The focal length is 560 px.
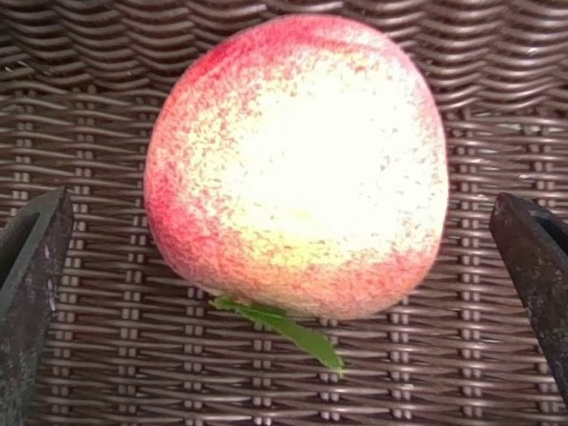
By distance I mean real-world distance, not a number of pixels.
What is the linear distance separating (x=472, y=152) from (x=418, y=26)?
0.052 metres

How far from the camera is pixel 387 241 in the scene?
115 millimetres

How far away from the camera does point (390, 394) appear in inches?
6.89

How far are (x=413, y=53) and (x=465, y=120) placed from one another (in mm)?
37

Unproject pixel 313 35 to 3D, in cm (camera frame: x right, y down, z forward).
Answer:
(0.6, -3.8, 12.2)

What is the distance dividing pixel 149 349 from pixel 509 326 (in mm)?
113

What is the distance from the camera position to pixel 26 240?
0.100m

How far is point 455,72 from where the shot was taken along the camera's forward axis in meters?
0.170

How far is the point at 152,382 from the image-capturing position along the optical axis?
0.566 feet

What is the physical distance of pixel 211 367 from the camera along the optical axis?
17.4 centimetres

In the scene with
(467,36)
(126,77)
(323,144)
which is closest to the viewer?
(323,144)

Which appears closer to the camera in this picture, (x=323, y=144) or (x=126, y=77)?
(x=323, y=144)

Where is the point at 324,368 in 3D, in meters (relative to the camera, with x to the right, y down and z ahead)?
(0.012, 0.048, 0.174)

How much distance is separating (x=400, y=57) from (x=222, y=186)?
48 mm

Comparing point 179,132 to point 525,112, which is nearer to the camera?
point 179,132

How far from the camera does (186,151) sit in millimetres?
118

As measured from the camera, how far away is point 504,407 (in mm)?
175

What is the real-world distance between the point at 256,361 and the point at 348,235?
7.8 centimetres

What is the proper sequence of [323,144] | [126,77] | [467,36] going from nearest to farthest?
[323,144] → [467,36] → [126,77]

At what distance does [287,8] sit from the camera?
0.146 meters

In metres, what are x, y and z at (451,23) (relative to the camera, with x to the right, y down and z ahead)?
(0.043, -0.049, 0.150)

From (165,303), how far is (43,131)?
7.0cm

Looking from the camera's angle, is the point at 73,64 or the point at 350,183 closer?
the point at 350,183
